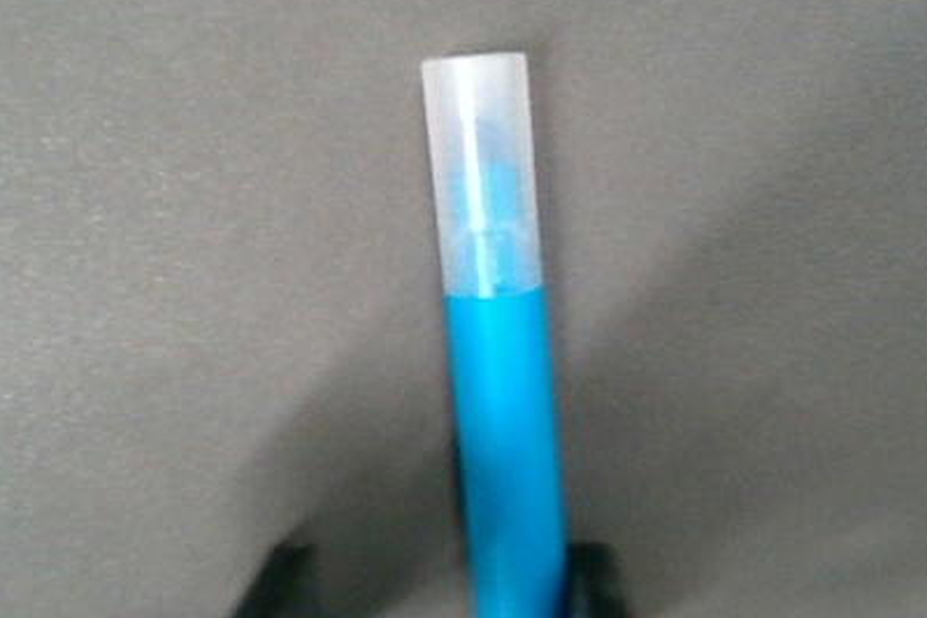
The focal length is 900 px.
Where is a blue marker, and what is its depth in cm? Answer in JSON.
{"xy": [502, 426], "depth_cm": 13.8}
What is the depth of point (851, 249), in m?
0.14
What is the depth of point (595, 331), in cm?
14.6
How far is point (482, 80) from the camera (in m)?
0.13
